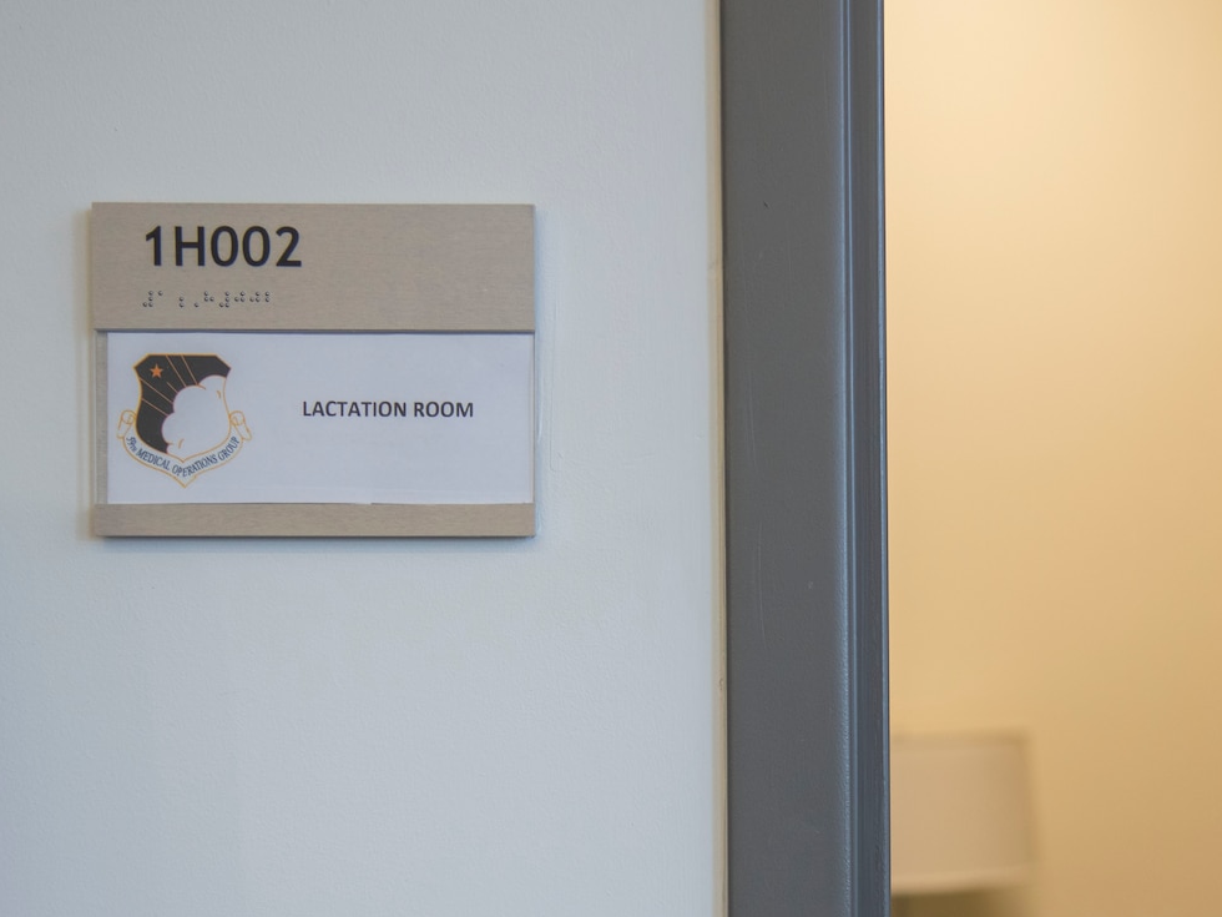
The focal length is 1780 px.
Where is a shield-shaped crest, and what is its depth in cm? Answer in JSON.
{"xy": [181, 416], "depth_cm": 77.2}
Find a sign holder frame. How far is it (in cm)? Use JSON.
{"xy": [314, 298], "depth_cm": 77.2}
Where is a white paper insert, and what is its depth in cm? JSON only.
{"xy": [318, 418], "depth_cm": 77.0}
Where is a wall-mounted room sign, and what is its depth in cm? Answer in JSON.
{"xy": [312, 367], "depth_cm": 77.1}
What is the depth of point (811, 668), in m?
0.764
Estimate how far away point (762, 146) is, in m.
0.768
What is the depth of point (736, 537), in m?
0.767
